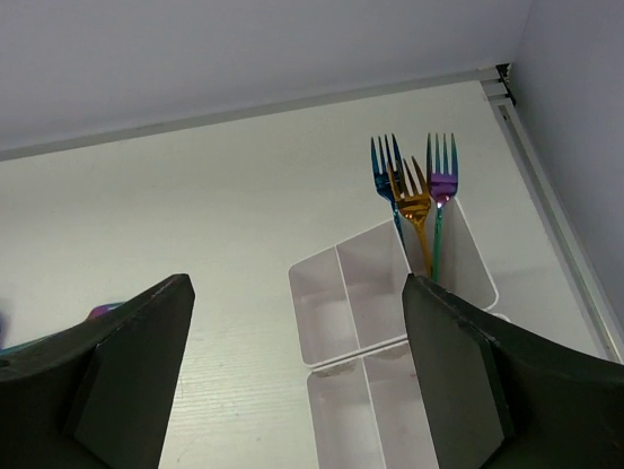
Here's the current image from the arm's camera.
### Say the depth of pixel [131, 467]. I need it in inches. A rough figure will do. Digits only.
4

### Which has the larger depth value, the caddy near [356, 292] or pixel [231, 208]?
pixel [231, 208]

### Depth reading at pixel [63, 157]? I need it in inches. A rough figure will do. Digits only.
24

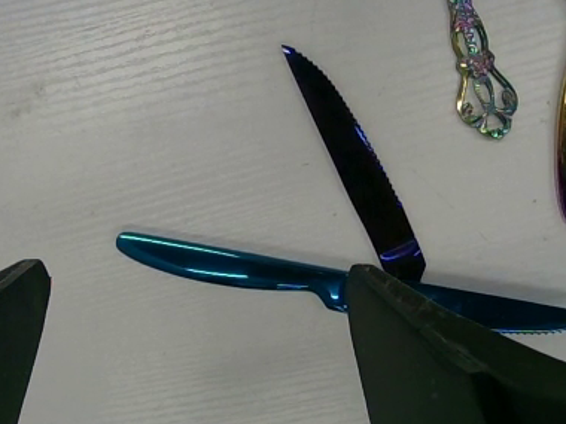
### Say the depth of the ornate-handled utensil near [478, 81]. I need it in inches. A rough figure will do. Digits only.
10

### Depth reading at the dark blue knife near [350, 148]? I need it in inches. A rough figure will do. Digits only.
10

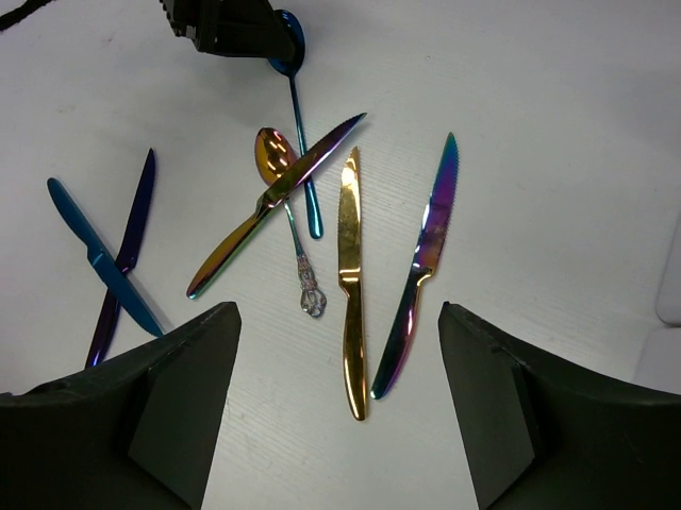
### Say the depth of the blue spoon near [301, 138]. I need it in inches. A rough figure will do. Digits only.
14

### Depth reading at the rainbow knife near [426, 266]? I need it in inches. A rough figure will do. Digits only.
13

